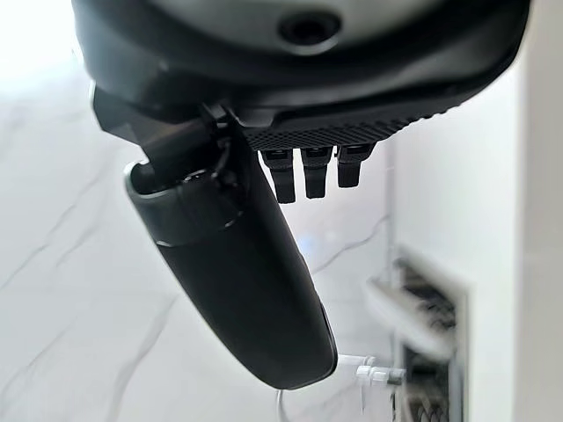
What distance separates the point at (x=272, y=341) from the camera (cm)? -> 7.9 cm.
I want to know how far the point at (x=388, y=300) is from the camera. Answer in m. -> 0.435 m.
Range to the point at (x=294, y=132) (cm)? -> 6.7 cm.
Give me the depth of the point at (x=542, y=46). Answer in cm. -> 18.5 cm.
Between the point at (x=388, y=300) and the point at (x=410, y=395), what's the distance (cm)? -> 29.7 cm.
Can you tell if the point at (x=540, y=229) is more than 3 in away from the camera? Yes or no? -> Yes.
